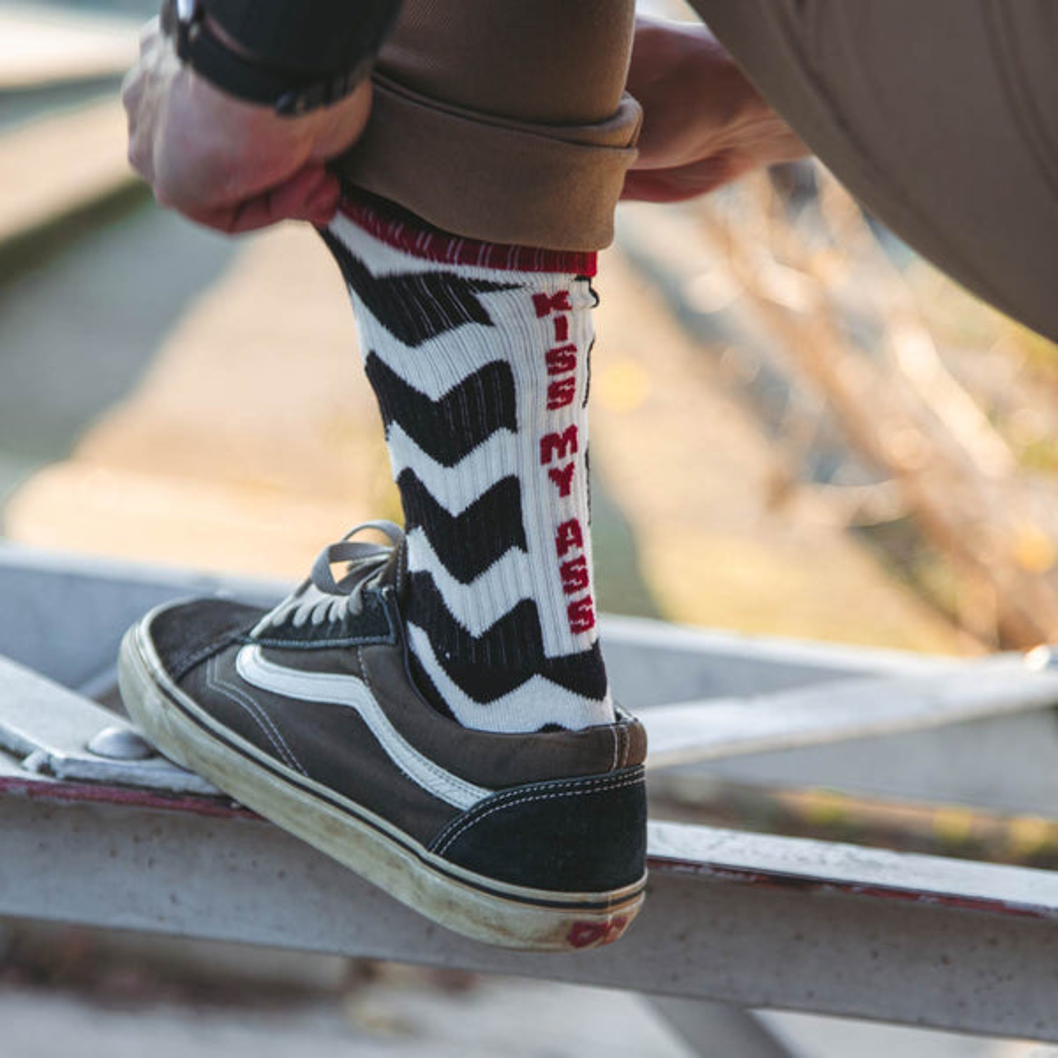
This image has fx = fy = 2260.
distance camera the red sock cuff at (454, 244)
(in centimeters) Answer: about 96.7 cm
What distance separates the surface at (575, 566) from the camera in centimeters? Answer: about 101.5 cm
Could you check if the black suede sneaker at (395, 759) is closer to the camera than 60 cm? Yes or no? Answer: no
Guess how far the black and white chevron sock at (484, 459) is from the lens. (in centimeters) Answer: about 99.2 cm
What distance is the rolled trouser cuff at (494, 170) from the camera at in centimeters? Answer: about 94.8 cm
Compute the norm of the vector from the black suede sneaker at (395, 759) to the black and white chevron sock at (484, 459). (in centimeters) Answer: about 14.6 cm
